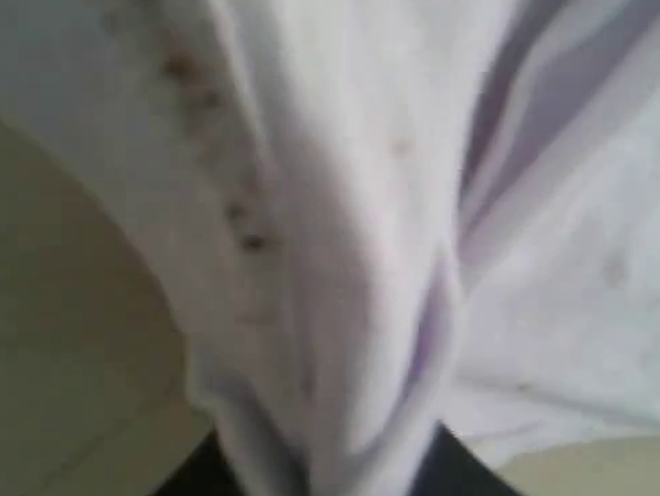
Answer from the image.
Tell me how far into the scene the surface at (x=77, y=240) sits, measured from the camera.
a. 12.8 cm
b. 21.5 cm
a
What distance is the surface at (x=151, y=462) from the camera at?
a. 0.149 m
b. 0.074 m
a
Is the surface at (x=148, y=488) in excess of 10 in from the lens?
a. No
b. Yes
a
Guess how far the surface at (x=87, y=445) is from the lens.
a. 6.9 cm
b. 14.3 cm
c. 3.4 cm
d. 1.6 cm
b
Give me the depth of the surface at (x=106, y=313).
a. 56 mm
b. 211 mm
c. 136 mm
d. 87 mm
c
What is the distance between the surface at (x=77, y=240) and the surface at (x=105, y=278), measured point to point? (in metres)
0.010 m
